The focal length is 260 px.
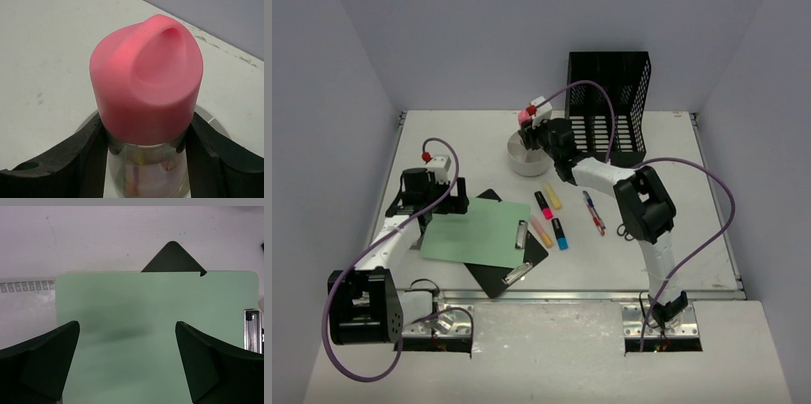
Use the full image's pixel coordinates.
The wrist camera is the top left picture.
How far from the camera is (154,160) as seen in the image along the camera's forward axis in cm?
12.6

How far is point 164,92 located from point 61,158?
4.1 cm

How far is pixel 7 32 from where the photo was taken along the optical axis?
0.412 m

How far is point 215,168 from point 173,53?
0.045 meters

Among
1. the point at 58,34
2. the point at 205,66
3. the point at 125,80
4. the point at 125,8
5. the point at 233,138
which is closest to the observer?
the point at 125,80

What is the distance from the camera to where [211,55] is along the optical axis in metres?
0.383

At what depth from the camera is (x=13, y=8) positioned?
0.440 m

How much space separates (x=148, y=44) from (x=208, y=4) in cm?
31.3

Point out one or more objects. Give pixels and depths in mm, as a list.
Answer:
- pink-capped container [146, 77]: 95 mm

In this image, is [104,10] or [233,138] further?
[104,10]

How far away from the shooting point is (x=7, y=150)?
319 millimetres

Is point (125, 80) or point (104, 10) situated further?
point (104, 10)

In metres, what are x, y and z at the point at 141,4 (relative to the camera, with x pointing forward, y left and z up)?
(0.438, -0.015, 0.161)

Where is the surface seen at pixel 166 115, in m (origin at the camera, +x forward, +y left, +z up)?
(0.098, -0.013, -0.006)

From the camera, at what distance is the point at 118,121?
0.340 ft

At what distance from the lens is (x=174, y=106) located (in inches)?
3.79

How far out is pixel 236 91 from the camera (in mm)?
352

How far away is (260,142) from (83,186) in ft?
0.934
